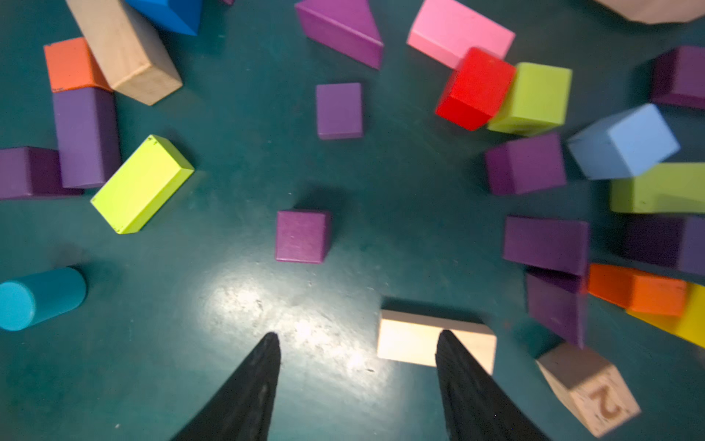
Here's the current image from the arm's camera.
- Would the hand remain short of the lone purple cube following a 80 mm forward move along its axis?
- No.
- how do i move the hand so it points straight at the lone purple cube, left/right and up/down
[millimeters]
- Left: 31 mm; up: 7 mm.
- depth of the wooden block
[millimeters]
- 163 mm.
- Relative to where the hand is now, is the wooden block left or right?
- Right.
